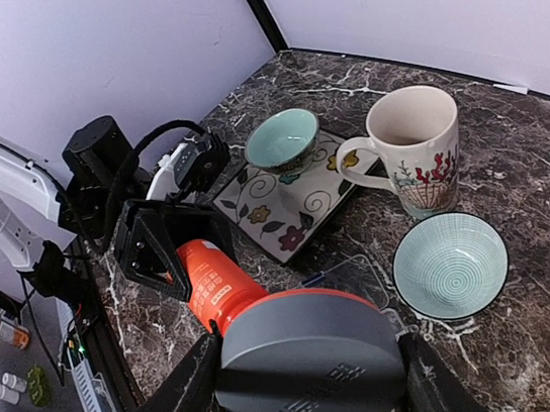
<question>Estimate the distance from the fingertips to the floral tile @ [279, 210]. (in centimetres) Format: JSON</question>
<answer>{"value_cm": 40.6}</answer>
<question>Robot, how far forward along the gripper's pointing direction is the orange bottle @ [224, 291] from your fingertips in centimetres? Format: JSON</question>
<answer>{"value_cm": 11.0}</answer>
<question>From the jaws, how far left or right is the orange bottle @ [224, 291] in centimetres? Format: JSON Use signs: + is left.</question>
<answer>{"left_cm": 6.0}</answer>
